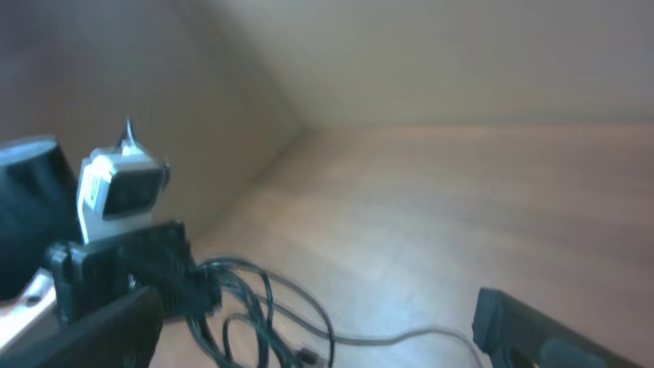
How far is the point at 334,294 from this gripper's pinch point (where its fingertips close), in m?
0.47

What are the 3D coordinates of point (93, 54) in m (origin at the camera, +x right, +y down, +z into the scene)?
(-0.573, -0.320, 0.816)

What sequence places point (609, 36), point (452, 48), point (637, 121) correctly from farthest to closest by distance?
point (452, 48) > point (637, 121) > point (609, 36)

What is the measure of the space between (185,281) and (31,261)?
0.15m

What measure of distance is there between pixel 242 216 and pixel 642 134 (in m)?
0.83

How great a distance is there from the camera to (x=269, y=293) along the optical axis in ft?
2.03

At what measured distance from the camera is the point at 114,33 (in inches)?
32.93

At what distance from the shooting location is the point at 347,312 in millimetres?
498

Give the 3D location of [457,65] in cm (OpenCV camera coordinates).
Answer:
(24.6, -21.5, 60.6)

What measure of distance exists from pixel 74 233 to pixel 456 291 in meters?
0.42

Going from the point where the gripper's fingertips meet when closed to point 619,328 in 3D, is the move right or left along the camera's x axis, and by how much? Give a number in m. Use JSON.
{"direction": "right", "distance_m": 0.286}

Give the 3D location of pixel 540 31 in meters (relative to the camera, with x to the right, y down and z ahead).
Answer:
(0.314, -0.220, 0.475)

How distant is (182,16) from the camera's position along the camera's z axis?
2.992ft

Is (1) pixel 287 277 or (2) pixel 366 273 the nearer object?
(2) pixel 366 273

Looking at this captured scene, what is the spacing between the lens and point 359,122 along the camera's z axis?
938mm

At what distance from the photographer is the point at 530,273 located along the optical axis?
399mm

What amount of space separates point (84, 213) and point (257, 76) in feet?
2.90

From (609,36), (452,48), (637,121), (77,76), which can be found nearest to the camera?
(609,36)

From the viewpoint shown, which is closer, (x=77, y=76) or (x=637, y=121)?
(x=637, y=121)

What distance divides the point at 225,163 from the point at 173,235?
2.602ft

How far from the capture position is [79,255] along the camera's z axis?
0.22 meters

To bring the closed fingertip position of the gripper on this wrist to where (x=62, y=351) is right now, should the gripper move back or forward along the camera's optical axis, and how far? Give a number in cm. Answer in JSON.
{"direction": "back", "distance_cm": 3.6}

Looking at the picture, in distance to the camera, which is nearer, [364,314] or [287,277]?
[364,314]

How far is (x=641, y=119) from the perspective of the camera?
1.538ft

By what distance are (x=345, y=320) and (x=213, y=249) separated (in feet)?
1.64

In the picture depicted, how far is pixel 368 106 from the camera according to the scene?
2.826ft

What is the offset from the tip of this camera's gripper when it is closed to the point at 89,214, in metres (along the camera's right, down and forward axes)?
(-0.168, -0.013, 0.141)
